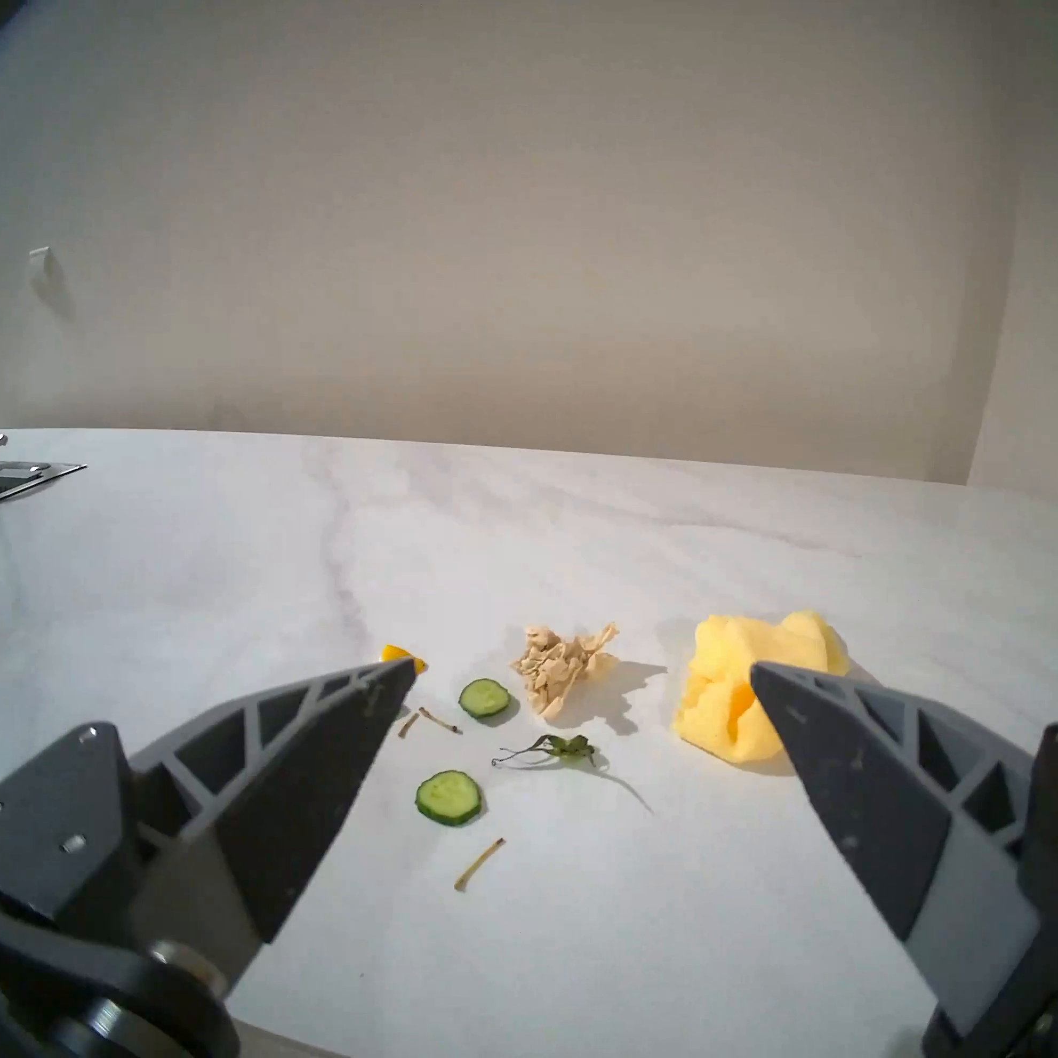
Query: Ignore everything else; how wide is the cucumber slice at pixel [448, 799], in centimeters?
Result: 2.6 centimeters
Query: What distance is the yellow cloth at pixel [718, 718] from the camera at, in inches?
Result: 10.6 inches
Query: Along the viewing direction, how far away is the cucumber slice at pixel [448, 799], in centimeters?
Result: 22.5 centimeters
